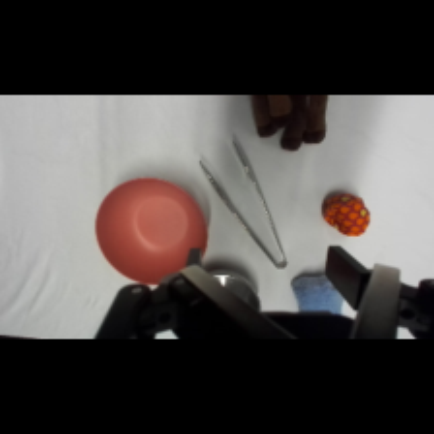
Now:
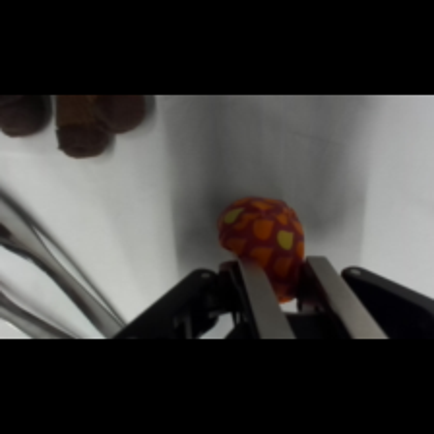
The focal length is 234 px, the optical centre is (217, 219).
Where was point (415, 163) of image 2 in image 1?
[417, 176]
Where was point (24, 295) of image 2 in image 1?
[234, 205]
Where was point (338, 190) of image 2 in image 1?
[382, 181]
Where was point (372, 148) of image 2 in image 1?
[401, 166]
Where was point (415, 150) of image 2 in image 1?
[419, 170]
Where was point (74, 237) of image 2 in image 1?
[266, 182]
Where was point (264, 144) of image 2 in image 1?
[357, 157]
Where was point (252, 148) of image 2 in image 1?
[352, 158]
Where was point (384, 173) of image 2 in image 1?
[404, 177]
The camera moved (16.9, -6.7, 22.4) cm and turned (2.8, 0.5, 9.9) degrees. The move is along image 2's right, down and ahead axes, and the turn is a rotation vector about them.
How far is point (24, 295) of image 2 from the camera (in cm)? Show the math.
In image 1: (234, 205)
Lens distortion: small
With the camera's turn undone = (234, 205) rotated by (-2.8, -0.5, -9.9) degrees = (230, 214)
Disparity in x = 230 - 24 = 206 px
Pixels from centre = 230 - 217 = 13 px
Depth = (focal length * move right - pixels from centre * move ahead) / disparity = (234 * 16.9 - 13 * 22.4) / 206 = (3954.6 - 291.2) / 206 = 3663.4 / 206 = 17.8 cm
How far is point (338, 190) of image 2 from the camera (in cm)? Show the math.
In image 1: (382, 181)
Lens distortion: small
With the camera's turn undone = (382, 181) rotated by (-2.8, -0.5, -9.9) degrees = (370, 166)
Disparity in x = 370 - 338 = 32 px
Pixels from centre = 370 - 217 = 153 px
Depth = (focal length * move right - pixels from centre * move ahead) / disparity = (234 * 16.9 - 153 * 22.4) / 32 = (3954.6 - 3427.2) / 32 = 527.4 / 32 = 16.5 cm
